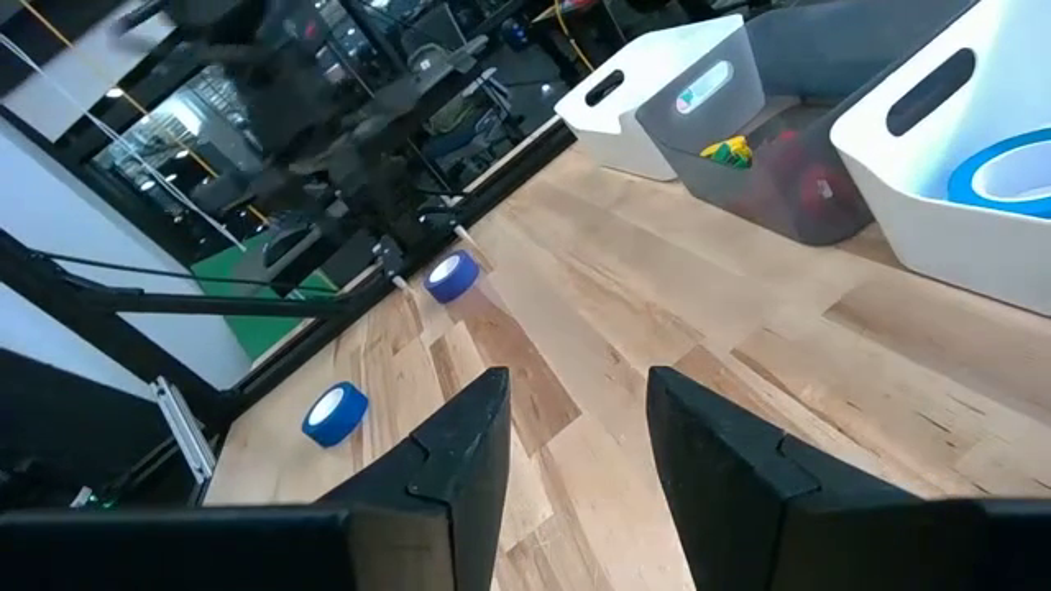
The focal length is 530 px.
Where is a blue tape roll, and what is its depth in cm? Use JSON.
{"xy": [337, 411], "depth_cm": 49.7}
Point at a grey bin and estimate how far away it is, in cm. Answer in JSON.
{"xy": [830, 46], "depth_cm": 38.2}
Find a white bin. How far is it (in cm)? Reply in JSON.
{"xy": [950, 112], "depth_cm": 26.5}
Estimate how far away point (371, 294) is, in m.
0.729
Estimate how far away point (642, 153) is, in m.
0.484
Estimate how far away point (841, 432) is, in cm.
22.8
